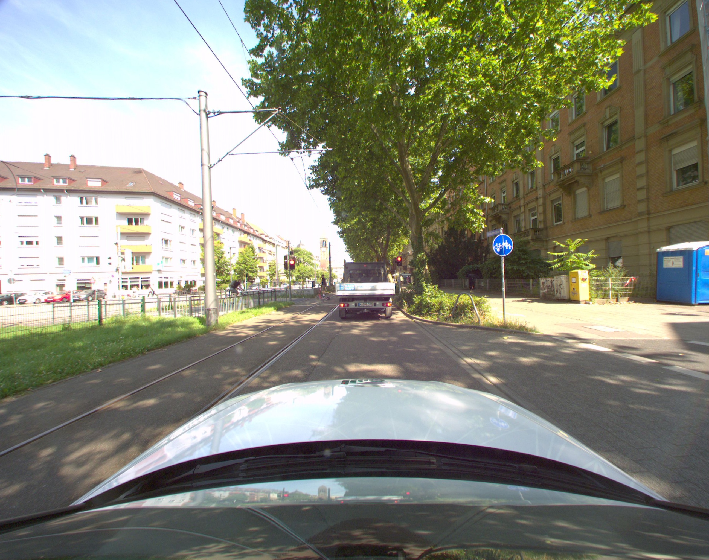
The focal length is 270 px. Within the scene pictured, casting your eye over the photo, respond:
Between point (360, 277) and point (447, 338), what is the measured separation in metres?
5.94

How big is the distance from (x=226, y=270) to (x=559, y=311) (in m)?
41.8

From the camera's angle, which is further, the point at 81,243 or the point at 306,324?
the point at 81,243

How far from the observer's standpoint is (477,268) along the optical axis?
2560 centimetres

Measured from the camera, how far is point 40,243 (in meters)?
37.0

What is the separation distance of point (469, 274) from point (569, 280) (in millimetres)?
13967

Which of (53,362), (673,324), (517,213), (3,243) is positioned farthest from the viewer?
(3,243)

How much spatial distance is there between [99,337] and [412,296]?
11.1 metres

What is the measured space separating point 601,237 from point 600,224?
89 cm

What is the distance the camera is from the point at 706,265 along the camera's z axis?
940 centimetres

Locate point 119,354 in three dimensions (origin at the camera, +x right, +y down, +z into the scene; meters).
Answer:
(-4.90, 1.54, 5.42)

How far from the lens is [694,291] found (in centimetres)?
946

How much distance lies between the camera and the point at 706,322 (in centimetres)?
688

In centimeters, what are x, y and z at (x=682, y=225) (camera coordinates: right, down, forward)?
(1541, -248, 1267)

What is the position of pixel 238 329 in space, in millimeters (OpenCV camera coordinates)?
(-3923, 1627, 8608)

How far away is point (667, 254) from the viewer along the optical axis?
10148 millimetres

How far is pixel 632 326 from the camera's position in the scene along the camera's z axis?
267 inches

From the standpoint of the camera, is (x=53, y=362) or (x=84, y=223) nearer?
(x=53, y=362)

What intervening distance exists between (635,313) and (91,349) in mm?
14755

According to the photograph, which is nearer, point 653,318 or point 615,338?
point 615,338

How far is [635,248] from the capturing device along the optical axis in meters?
14.9

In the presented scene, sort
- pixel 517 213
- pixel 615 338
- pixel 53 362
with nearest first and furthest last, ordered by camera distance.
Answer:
pixel 53 362, pixel 615 338, pixel 517 213

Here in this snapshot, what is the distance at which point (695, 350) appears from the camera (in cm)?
468
